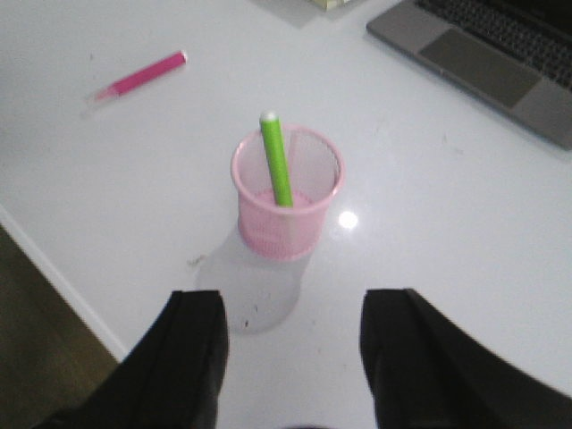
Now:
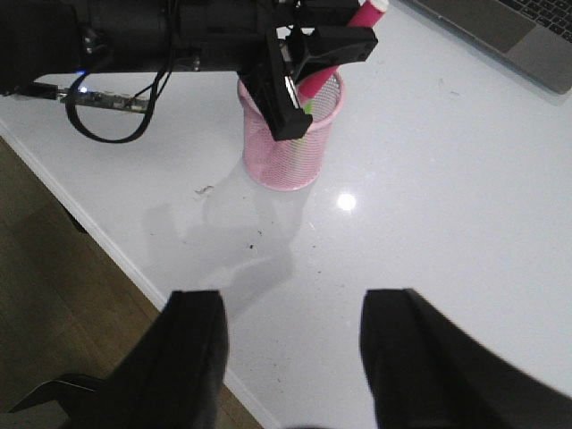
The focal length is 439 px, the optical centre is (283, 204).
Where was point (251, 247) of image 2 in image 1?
[246, 324]
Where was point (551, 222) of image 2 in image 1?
[560, 295]
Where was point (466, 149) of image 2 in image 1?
[471, 214]
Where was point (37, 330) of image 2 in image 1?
[32, 365]
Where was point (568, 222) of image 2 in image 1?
out of view
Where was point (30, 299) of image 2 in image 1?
[27, 333]
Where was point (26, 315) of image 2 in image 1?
[22, 350]
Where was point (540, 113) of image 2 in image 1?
[547, 173]
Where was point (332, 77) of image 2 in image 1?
[329, 152]
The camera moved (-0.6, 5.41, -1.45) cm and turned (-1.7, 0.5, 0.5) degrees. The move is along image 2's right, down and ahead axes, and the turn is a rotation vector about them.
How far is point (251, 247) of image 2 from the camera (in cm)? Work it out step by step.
In image 1: (246, 324)
Lens distortion: small
With the camera's turn undone = (246, 324) rotated by (1.7, -0.5, -0.5) degrees = (243, 311)
Disparity in y = 311 - 247 = 64 px
Pixels from centre = 311 - 204 = 107 px
Depth = (focal length * move down - pixels from centre * move ahead) / disparity = (439 * 5.41 - 107 * (-1.45)) / 64 = (2374.99 - (-155.15)) / 64 = 2530.14 / 64 = 39.5 cm
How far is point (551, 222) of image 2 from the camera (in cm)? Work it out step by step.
In image 1: (560, 295)
Lens distortion: small
With the camera's turn undone = (560, 295) rotated by (1.7, -0.5, -0.5) degrees = (554, 279)
Disparity in y = 279 - 222 = 57 px
Pixels from centre = 279 - 204 = 75 px
Depth = (focal length * move down - pixels from centre * move ahead) / disparity = (439 * 5.41 - 75 * (-1.45)) / 57 = (2374.99 - (-108.75)) / 57 = 2483.74 / 57 = 43.6 cm
